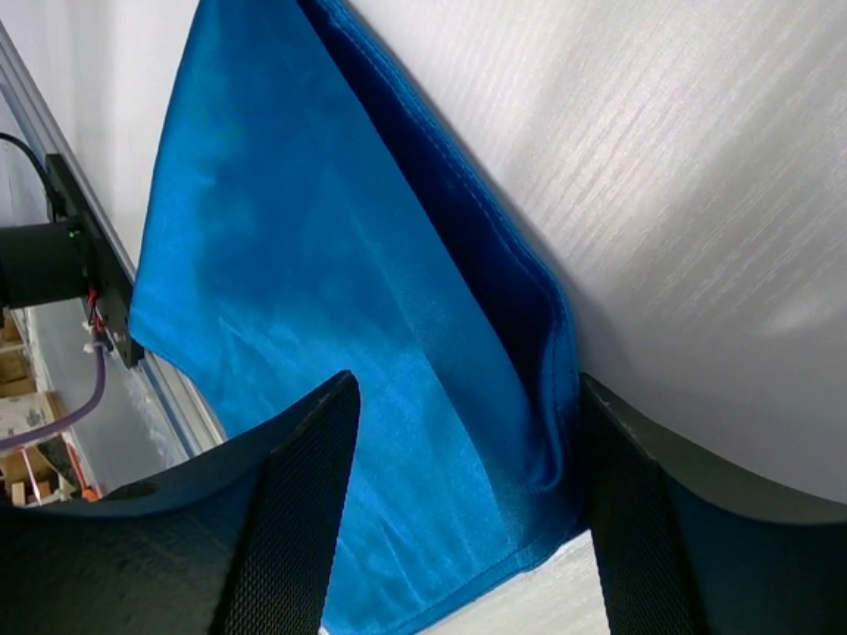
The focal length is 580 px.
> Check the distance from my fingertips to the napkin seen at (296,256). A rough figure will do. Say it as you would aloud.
Eleven centimetres.
